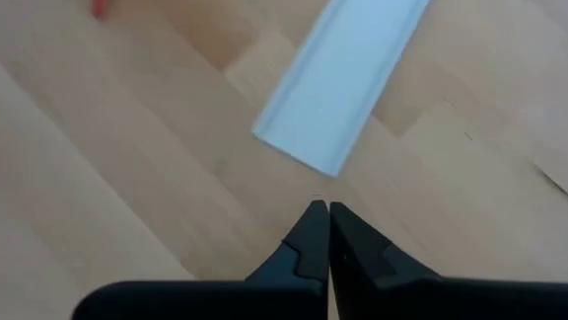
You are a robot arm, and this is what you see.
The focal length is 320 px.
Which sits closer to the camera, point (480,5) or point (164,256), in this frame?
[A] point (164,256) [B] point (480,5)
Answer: A
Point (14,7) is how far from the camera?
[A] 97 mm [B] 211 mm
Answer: B
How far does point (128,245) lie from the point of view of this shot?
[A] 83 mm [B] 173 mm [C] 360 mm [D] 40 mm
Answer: B
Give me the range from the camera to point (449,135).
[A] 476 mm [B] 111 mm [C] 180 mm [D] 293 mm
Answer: C
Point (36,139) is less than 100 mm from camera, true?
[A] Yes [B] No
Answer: B
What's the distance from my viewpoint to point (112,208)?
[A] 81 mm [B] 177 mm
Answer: B
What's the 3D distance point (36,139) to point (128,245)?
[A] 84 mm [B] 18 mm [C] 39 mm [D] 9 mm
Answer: A
